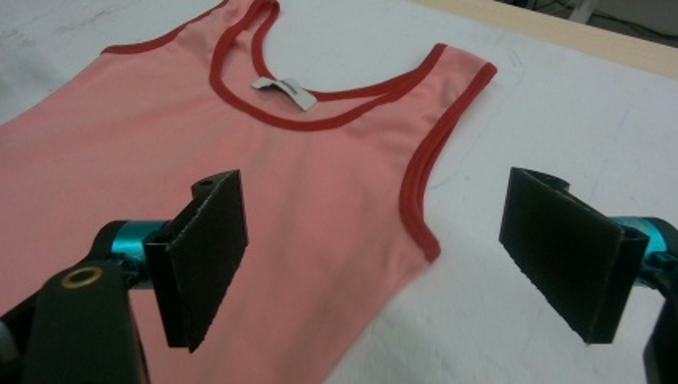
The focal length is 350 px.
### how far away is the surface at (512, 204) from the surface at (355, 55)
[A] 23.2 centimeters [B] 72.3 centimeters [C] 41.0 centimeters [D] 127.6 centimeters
[A] 23.2 centimeters

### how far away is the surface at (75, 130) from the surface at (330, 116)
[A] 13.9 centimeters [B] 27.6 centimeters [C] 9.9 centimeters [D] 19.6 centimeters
[D] 19.6 centimeters

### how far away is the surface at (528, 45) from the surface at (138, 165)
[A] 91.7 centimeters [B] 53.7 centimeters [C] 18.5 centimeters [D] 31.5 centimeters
[D] 31.5 centimeters

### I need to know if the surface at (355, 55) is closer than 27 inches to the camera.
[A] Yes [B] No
[A] Yes

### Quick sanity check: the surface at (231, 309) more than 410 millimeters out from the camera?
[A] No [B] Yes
[A] No

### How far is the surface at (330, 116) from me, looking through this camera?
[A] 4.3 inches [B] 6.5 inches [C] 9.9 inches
[C] 9.9 inches

